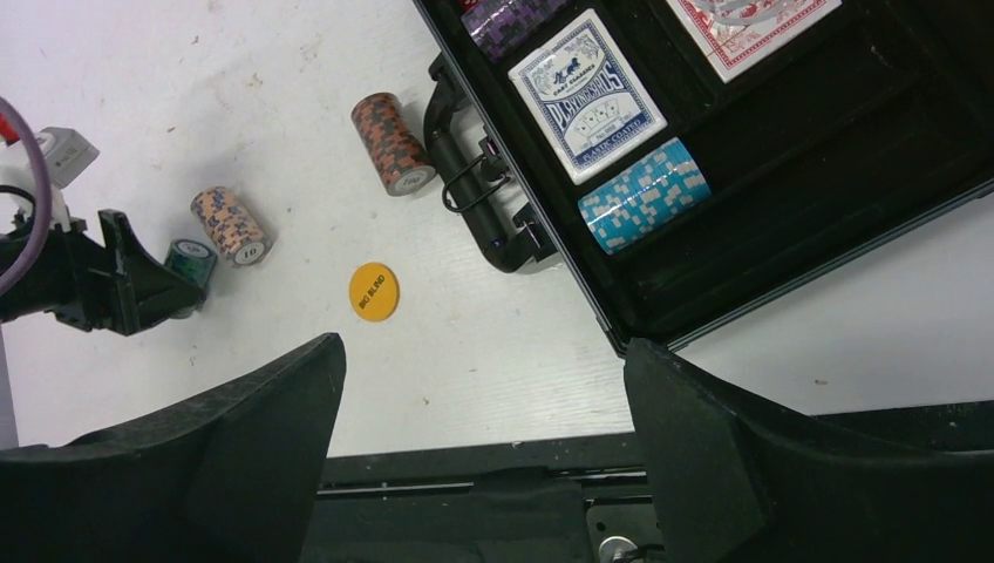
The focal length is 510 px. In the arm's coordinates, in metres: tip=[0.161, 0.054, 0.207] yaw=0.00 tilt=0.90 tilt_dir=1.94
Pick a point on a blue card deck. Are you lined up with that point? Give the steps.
Blue card deck: pixel (587, 94)
Going straight down, the gripper lands at: (601, 299)
Error right in the image ≈ -0.015 m
Error up in the image ≈ 0.125 m
Image right, in the arm's axes = (cos(yaw), sin(yaw)) = (cos(0.00), sin(0.00)) = (1.000, 0.000)
Image up, in the arm's axes = (-sin(yaw), cos(yaw)) = (0.000, 1.000)
Move = error right * image right + error up * image up = -0.015 * (1.000, 0.000) + 0.125 * (0.000, 1.000) = (-0.015, 0.125) m
New position = tip + move = (0.161, 0.054) + (-0.015, 0.125) = (0.146, 0.179) m
Distance to move = sqrt((-0.015)^2 + 0.125^2) = 0.126 m
Lined up (within 0.02 m)? 0.126 >= 0.02, so no
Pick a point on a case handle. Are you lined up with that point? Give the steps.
Case handle: pixel (475, 188)
Going straight down, the gripper lands at: (601, 299)
Error right in the image ≈ -0.096 m
Error up in the image ≈ 0.072 m
Image right, in the arm's axes = (cos(yaw), sin(yaw)) = (cos(0.00), sin(0.00)) = (1.000, 0.000)
Image up, in the arm's axes = (-sin(yaw), cos(yaw)) = (0.000, 1.000)
Move = error right * image right + error up * image up = -0.096 * (1.000, 0.000) + 0.072 * (0.000, 1.000) = (-0.096, 0.072) m
New position = tip + move = (0.161, 0.054) + (-0.096, 0.072) = (0.065, 0.126) m
Distance to move = sqrt((-0.096)^2 + 0.072^2) = 0.120 m
Lined up (within 0.02 m)? 0.120 >= 0.02, so no
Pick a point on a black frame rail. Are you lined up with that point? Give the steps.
Black frame rail: pixel (469, 469)
Going straight down, the gripper lands at: (601, 299)
Error right in the image ≈ -0.112 m
Error up in the image ≈ -0.142 m
Image right, in the arm's axes = (cos(yaw), sin(yaw)) = (cos(0.00), sin(0.00)) = (1.000, 0.000)
Image up, in the arm's axes = (-sin(yaw), cos(yaw)) = (0.000, 1.000)
Move = error right * image right + error up * image up = -0.112 * (1.000, 0.000) + (-0.142) * (0.000, 1.000) = (-0.112, -0.142) m
New position = tip + move = (0.161, 0.054) + (-0.112, -0.142) = (0.049, -0.088) m
Distance to move = sqrt((-0.112)^2 + (-0.142)^2) = 0.181 m
Lined up (within 0.02 m)? 0.181 >= 0.02, so no
